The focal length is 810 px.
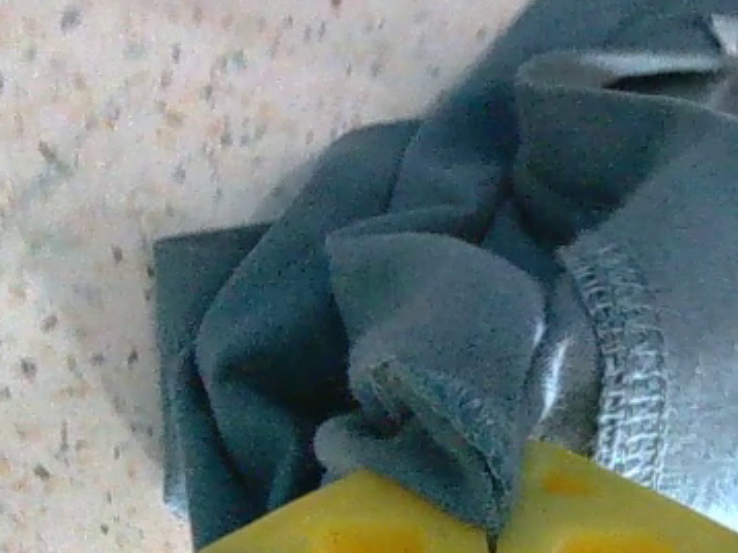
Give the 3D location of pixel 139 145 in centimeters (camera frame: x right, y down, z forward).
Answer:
(-4.5, -2.7, 16.6)

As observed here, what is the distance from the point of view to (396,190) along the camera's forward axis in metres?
0.17

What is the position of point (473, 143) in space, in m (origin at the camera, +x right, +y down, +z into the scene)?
(0.023, -0.029, 0.175)

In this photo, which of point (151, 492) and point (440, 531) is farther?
point (151, 492)

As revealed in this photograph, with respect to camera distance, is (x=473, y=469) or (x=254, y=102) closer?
(x=473, y=469)

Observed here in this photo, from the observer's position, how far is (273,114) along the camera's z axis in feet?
0.57

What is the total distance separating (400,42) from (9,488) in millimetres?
118

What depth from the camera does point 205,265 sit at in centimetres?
16.7

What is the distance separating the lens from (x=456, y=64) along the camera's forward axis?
7.25 inches

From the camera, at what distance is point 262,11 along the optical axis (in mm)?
172

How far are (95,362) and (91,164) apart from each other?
0.04 metres

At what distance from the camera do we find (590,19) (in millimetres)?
188

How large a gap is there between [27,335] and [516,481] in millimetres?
115

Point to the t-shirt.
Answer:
(687, 215)

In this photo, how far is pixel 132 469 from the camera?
0.17 metres

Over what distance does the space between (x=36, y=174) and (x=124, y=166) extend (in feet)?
0.05

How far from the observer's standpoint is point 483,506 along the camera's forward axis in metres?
0.07
